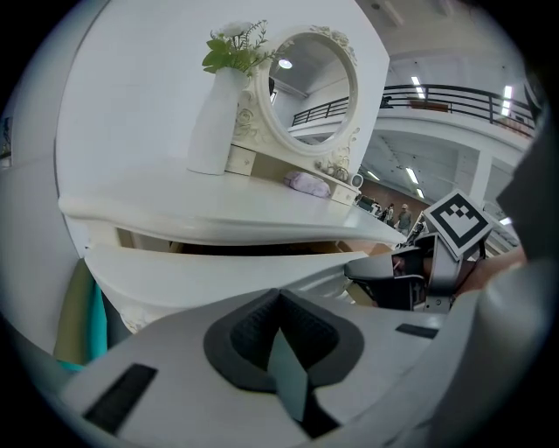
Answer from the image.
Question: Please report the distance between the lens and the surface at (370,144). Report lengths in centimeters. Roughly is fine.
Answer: Approximately 297 cm.

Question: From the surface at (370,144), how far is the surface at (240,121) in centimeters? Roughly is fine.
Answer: Approximately 424 cm.

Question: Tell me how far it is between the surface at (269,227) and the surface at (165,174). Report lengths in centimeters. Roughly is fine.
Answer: Approximately 20 cm.

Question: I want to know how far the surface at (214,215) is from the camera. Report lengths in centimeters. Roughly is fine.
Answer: Approximately 12 cm.

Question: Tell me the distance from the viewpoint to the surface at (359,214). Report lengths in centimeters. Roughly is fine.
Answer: Approximately 46 cm.

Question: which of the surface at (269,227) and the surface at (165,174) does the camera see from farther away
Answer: The surface at (165,174).

